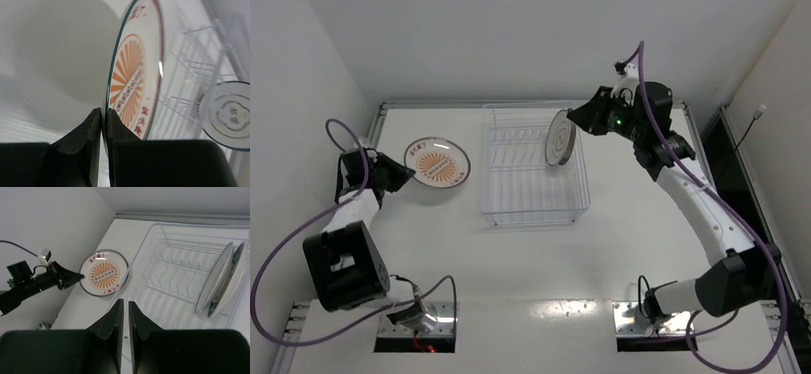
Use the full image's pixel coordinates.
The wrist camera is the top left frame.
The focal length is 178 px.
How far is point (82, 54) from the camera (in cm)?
25.1
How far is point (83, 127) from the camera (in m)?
0.099
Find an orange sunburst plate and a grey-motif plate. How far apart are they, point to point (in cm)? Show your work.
Orange sunburst plate: at (137, 79), depth ≈ 21.5 cm
Grey-motif plate: at (233, 116), depth ≈ 45.9 cm
Offset in the image plane ≈ 29.7 cm
Depth offset = 45.9 − 21.5 = 24.4 cm
Straight-line distance = √(offset in the image plane² + depth offset²) = √(29.7² + 24.4²) = 38.4 cm
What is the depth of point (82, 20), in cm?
24.4
